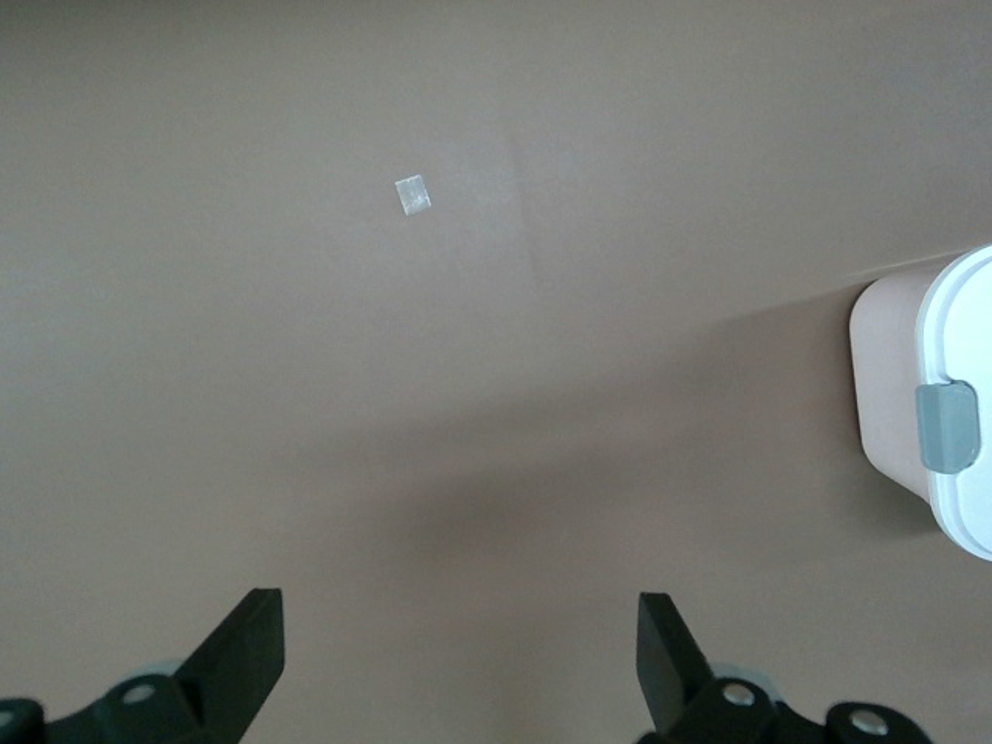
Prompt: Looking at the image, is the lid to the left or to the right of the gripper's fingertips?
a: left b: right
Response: b

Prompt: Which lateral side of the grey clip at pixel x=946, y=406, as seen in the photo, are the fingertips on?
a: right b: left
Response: b

